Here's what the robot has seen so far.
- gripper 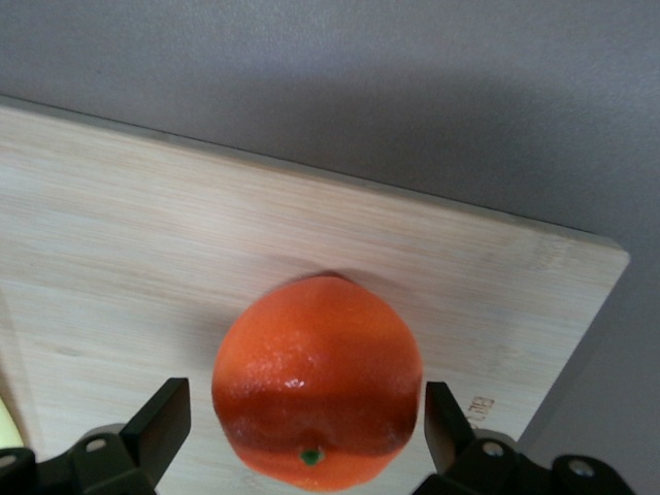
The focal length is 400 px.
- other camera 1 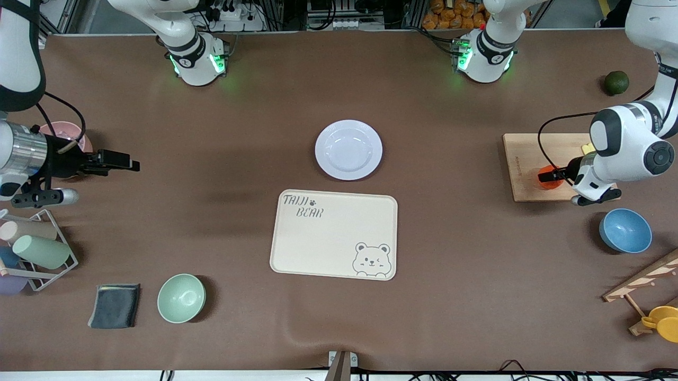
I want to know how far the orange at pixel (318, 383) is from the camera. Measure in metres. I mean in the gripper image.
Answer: 0.121 m.
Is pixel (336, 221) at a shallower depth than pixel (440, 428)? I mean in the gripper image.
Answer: No.
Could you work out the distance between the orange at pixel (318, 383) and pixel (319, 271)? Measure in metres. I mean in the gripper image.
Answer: 0.052 m.
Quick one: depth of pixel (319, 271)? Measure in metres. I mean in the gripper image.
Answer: 0.162 m.
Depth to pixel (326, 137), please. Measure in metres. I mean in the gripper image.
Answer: 0.152 m.
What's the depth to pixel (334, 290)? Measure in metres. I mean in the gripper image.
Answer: 0.143 m.
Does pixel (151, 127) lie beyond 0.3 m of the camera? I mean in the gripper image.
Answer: No.
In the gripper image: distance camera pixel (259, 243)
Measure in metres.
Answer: 0.158 m.
